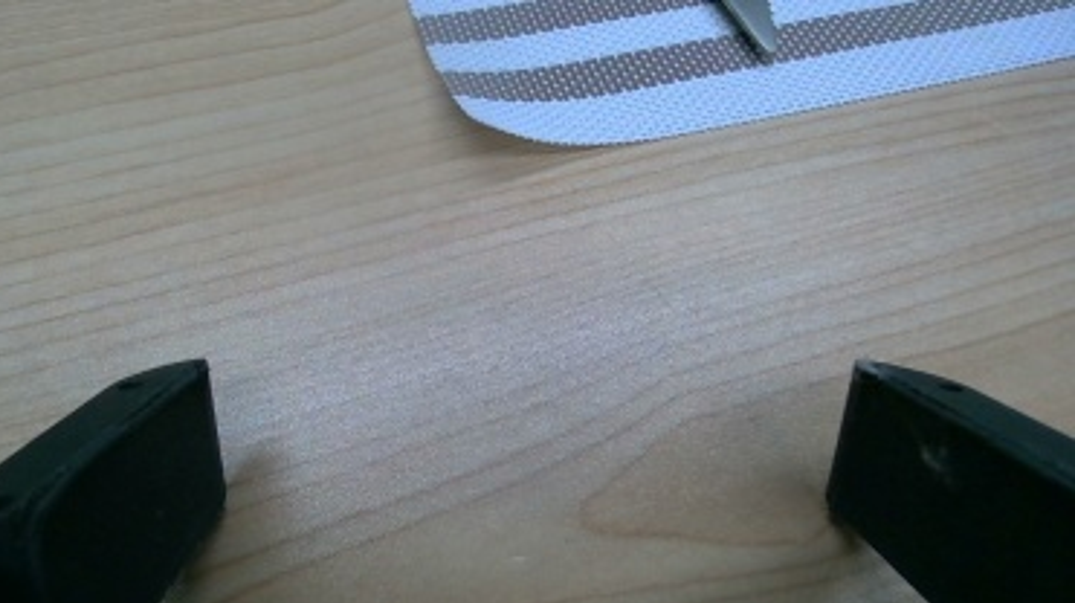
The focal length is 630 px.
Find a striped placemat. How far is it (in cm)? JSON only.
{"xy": [569, 71], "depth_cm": 13.7}
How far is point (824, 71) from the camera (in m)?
0.138
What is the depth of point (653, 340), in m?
0.109
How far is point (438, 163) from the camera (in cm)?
12.6
